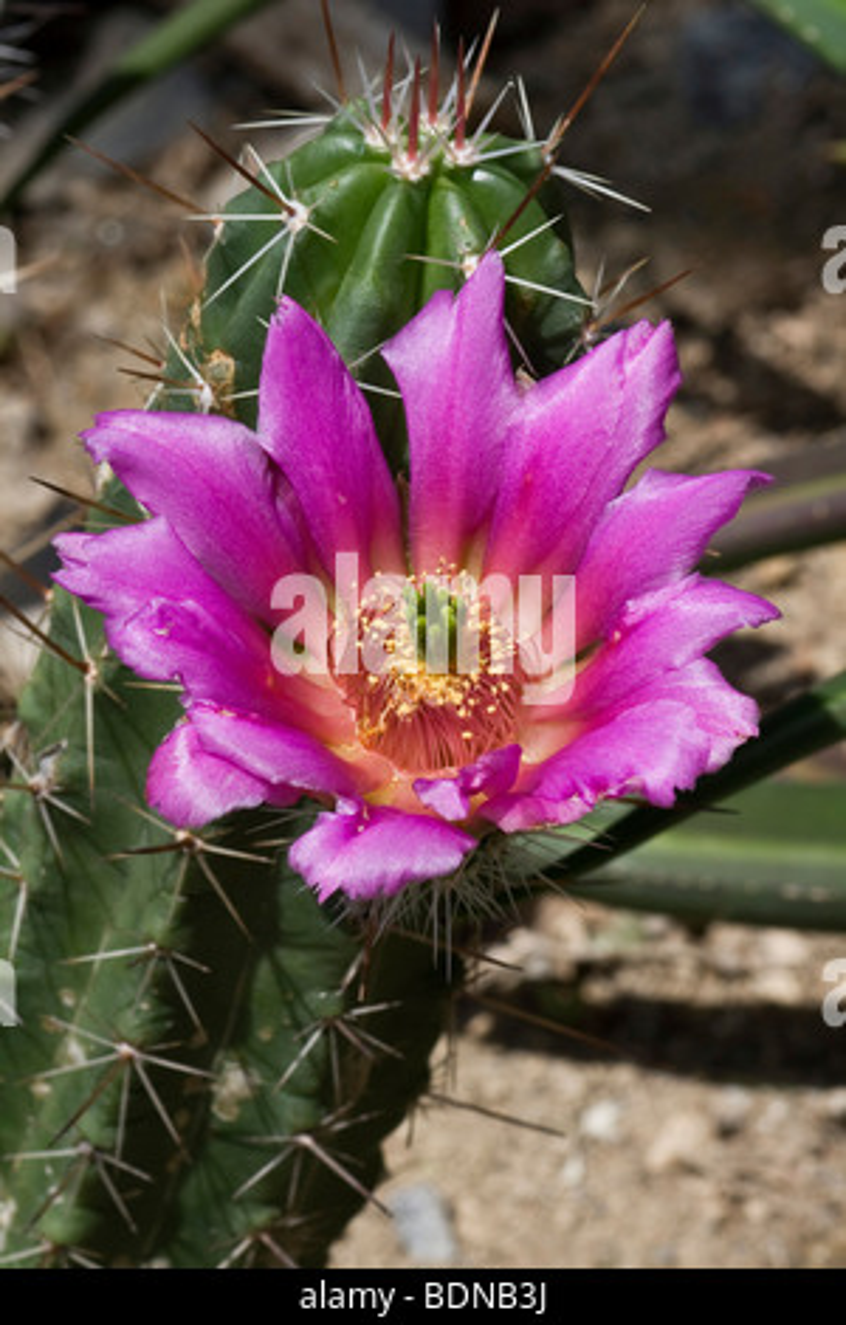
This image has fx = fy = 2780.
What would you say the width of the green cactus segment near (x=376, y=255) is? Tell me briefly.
The true width of the green cactus segment near (x=376, y=255) is 40 mm.

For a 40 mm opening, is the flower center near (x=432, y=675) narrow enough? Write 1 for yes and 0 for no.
1

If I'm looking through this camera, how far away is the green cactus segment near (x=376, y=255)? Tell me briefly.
Measured from the camera, the green cactus segment near (x=376, y=255) is 292 mm away.

